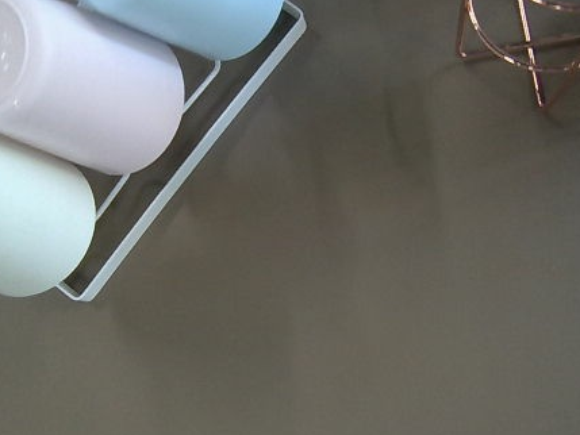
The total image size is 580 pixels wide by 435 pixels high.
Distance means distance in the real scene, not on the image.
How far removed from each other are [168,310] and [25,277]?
0.108m

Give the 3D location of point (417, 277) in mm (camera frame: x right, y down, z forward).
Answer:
(75, 35, 367)

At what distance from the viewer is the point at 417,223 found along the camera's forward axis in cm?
37.4

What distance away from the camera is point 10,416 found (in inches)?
15.53

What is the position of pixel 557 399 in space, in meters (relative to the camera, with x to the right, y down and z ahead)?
(0.149, 0.101, 0.338)

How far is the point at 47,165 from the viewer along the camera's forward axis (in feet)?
0.984

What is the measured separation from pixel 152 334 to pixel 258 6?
203 mm

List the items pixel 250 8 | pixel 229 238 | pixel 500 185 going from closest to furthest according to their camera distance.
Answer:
pixel 250 8 → pixel 500 185 → pixel 229 238

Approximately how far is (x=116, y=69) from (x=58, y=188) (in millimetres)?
62

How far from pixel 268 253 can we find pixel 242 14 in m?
0.143

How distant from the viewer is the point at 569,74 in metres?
0.379

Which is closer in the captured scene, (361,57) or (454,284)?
(454,284)

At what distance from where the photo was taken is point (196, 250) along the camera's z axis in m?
0.396

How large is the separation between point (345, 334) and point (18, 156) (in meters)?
0.198

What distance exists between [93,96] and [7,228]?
0.068 m

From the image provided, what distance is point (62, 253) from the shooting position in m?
0.305

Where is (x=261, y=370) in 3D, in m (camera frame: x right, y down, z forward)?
(-0.017, 0.092, 0.372)

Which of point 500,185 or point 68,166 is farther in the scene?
point 500,185

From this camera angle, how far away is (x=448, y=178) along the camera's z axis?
0.377m

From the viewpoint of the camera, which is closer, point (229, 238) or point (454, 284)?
point (454, 284)

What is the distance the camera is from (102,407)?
1.263 ft

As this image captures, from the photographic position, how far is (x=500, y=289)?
356mm

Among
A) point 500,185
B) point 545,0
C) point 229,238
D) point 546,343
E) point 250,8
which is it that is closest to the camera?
point 545,0
